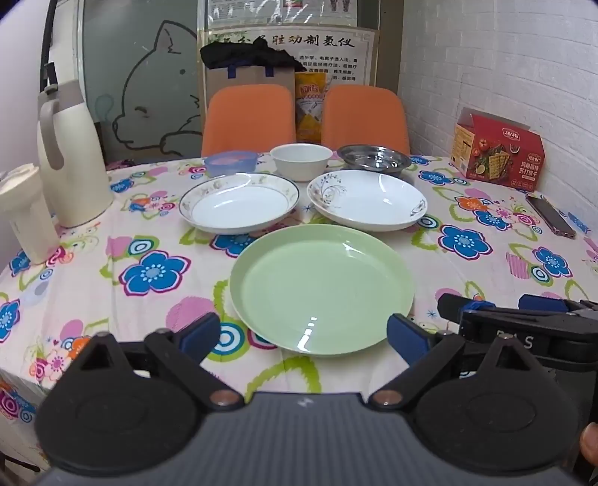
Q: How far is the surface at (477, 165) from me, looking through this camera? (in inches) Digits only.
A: 21.6
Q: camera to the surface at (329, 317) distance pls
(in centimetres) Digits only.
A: 25.4
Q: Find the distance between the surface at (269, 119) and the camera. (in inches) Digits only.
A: 37.6
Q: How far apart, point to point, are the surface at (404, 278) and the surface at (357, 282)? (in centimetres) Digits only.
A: 5.1
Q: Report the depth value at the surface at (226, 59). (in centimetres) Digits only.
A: 103.7
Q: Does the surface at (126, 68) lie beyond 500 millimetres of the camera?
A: Yes
